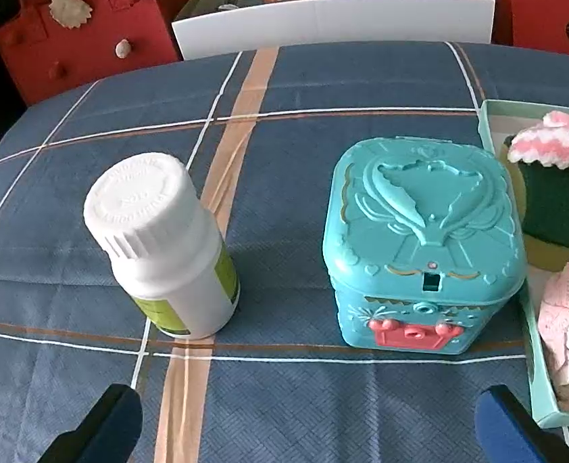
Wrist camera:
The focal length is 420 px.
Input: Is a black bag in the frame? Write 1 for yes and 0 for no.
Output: 0
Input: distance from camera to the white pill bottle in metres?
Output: 0.176 m
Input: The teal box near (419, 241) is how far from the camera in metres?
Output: 0.151 m
